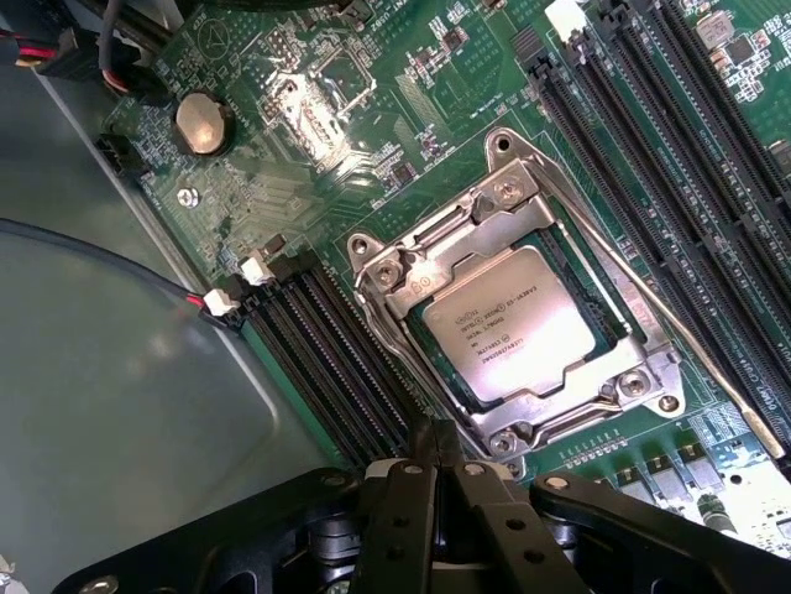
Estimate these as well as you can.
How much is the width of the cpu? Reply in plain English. The width of the cpu is 43 mm.
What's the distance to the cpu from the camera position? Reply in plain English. The camera's distance to the cpu comes out to 151 mm.
